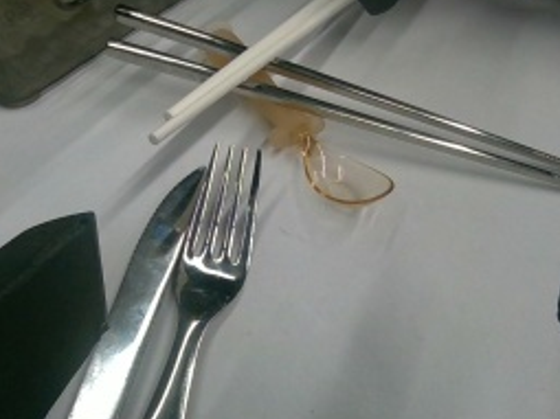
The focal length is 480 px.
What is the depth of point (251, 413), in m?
0.133
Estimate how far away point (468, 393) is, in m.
0.144
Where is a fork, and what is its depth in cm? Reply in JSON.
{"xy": [218, 238], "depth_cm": 16.9}
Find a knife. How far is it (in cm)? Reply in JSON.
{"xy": [115, 365], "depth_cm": 13.4}
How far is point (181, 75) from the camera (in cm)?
21.0
